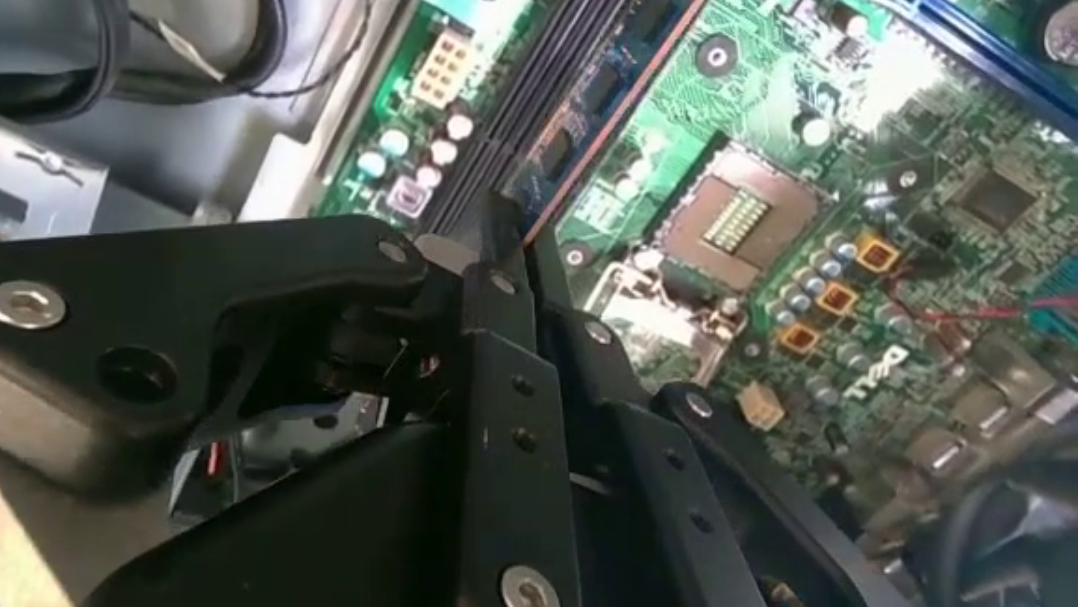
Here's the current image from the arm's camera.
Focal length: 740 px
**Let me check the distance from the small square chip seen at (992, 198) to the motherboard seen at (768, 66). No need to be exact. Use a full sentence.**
The distance of the small square chip seen at (992, 198) from the motherboard seen at (768, 66) is about 9 cm.

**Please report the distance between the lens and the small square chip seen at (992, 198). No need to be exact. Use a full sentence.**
In camera coordinates, the small square chip seen at (992, 198) has a depth of 23 cm.

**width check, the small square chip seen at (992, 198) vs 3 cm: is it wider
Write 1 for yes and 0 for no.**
0

